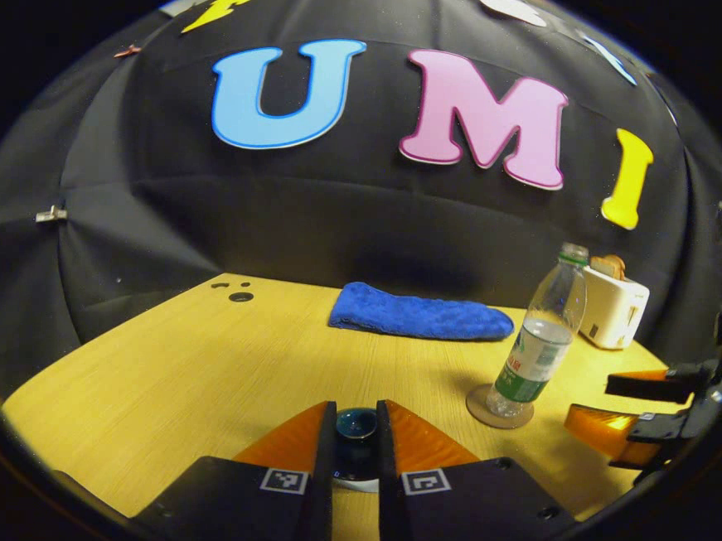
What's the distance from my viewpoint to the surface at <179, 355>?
That's 30.9 centimetres.
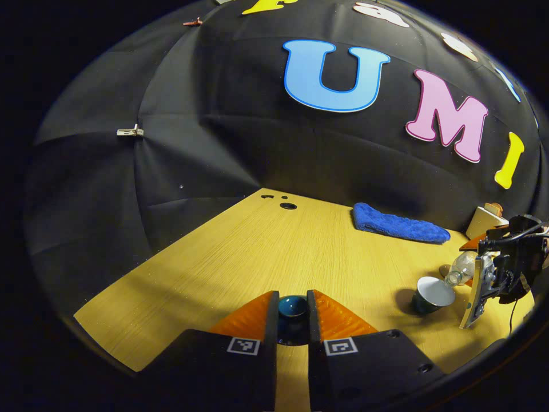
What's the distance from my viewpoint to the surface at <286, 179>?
That's 69.9 centimetres.
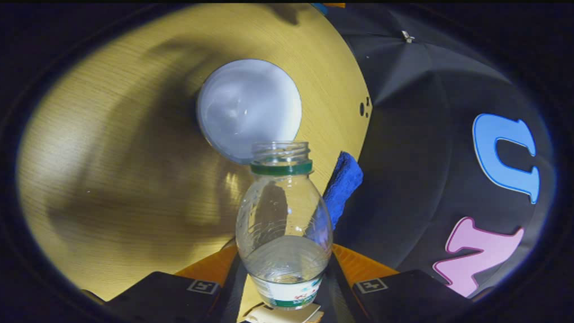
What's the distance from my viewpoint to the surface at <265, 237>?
That's 9.1 centimetres.
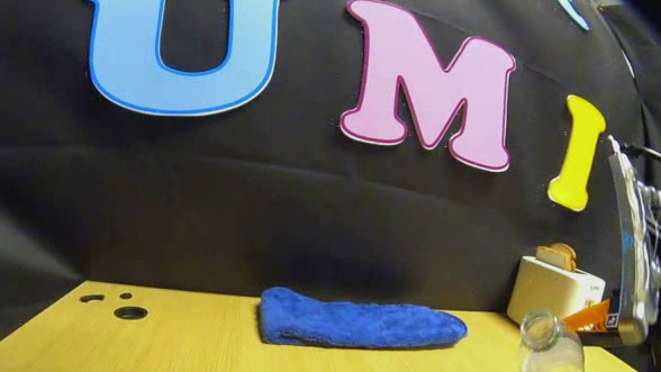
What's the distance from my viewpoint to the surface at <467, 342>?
That's 59.6 centimetres.
